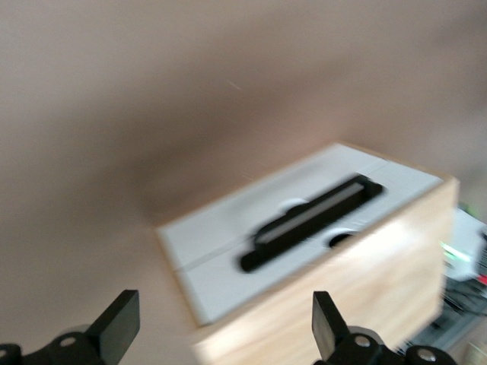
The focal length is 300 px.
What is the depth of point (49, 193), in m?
0.342
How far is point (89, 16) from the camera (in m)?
0.299
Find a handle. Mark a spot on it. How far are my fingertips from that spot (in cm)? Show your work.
Where the fingertips would meet: at (227, 297), depth ≈ 16.4 cm
Handle: at (313, 220), depth ≈ 34.6 cm
Forward = object depth − fingertip depth = 34.6 − 16.4 = 18.2 cm
Right of the fingertips ≈ 8.9 cm
Down from the fingertips ≈ -2.1 cm
Distance = √(forward² + right² + down²) = √(18.2² + 8.9² + (-2.1)²) = 20.4 cm
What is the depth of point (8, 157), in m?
0.311
